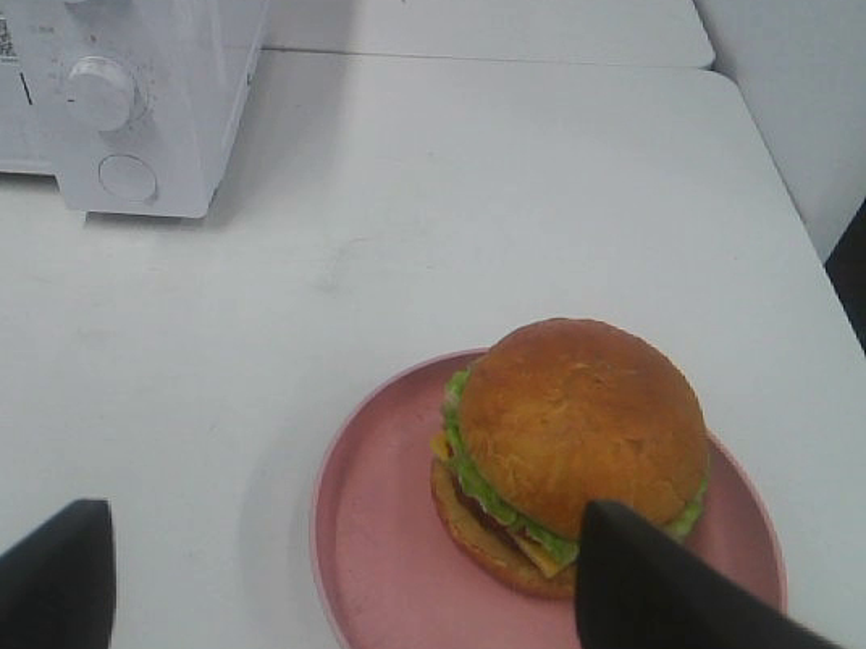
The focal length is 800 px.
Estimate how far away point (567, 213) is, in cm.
55.7
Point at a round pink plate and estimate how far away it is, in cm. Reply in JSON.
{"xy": [390, 588], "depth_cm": 36.3}
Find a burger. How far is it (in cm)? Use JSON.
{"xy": [574, 449], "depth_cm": 28.7}
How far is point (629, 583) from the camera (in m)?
0.103
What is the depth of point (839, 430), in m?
0.435
